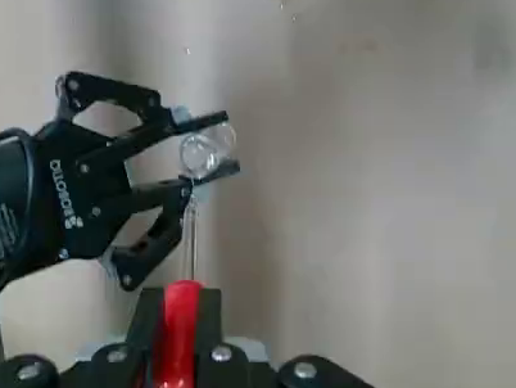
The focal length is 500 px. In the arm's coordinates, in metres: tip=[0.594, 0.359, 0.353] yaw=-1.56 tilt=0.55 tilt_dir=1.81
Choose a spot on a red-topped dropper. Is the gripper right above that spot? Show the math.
Red-topped dropper: at (177, 348)
Where the gripper would land: (403, 120)
Error right in the picture ≈ 0.011 m (measured parallel to the ground, though from here the point appears left of the landing spot)
Error up in the picture ≈ 0.004 m
Picture right, in the arm's axes = (cos(yaw), sin(yaw)) = (cos(-1.56), sin(-1.56)) = (0.011, -1.000)
Picture up, in the arm's axes = (-sin(yaw), cos(yaw)) = (1.000, 0.011)
Move = error right · picture right + error up · picture up = 0.011 · (0.011, -1.000) + 0.004 · (1.000, 0.011) = (0.004, -0.011) m
New position = tip + move = (0.594, 0.359) + (0.004, -0.011) = (0.598, 0.348) m
Distance to move = √(0.004² + (-0.011)²) = 0.012 m
Lined up (within 0.02 m)? 0.012 < 0.02, so yes
